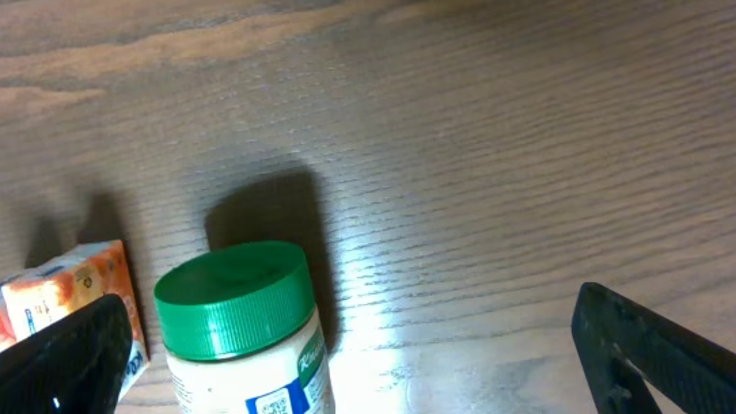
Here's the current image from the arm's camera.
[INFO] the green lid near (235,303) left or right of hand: left
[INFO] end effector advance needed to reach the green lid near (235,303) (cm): 5.4
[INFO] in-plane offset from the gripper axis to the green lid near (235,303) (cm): left by 3.9; down by 4.1
